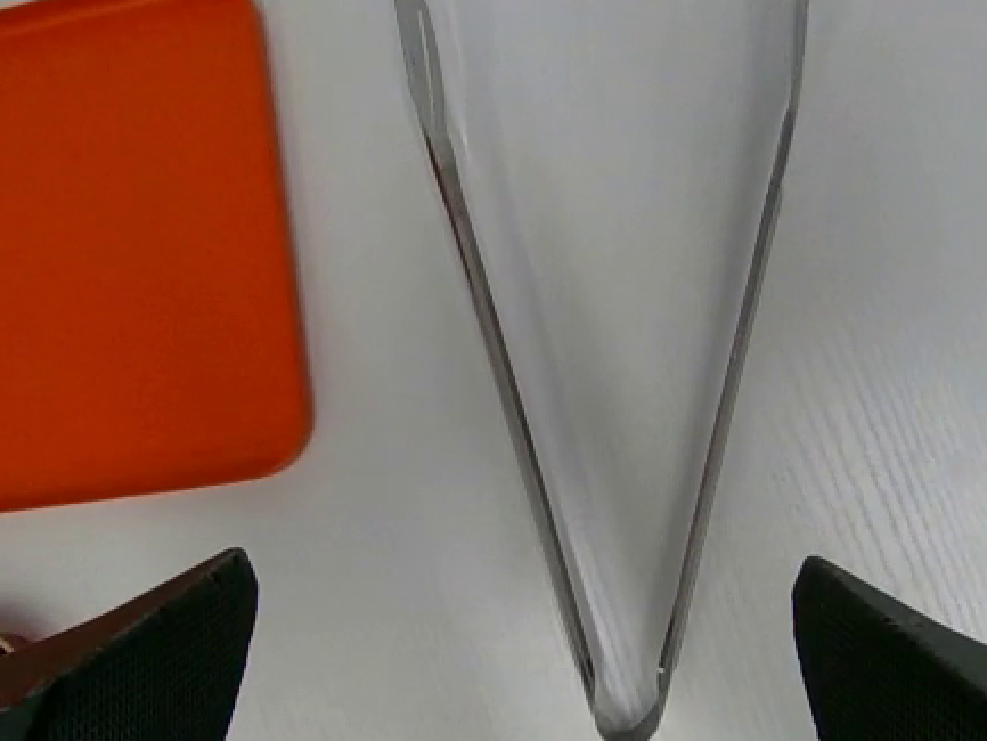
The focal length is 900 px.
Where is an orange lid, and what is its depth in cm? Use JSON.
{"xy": [55, 199], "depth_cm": 33.5}
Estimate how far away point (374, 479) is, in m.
0.322
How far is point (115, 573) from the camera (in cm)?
33.9
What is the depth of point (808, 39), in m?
0.294
